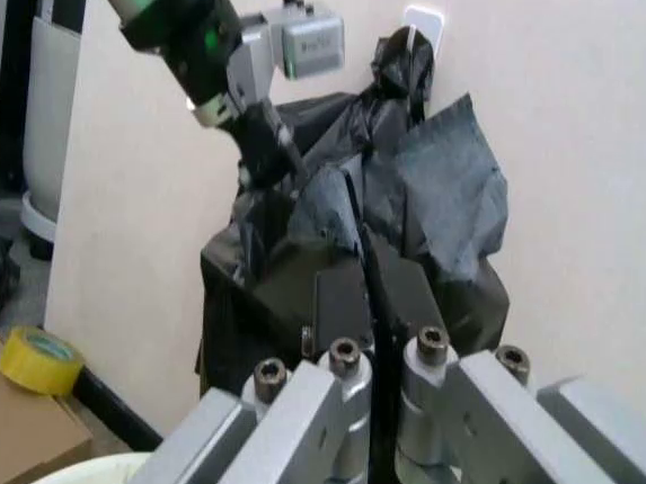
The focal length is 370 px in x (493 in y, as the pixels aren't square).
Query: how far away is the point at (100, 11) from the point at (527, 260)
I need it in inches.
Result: around 29.4 inches
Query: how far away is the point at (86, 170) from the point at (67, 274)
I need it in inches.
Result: around 6.5 inches
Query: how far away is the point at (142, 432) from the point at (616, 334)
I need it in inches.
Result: around 28.3 inches
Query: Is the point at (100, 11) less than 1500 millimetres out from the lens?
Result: yes
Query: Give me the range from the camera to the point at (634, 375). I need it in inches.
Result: around 14.9 inches
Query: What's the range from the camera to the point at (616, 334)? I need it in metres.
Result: around 0.383 metres
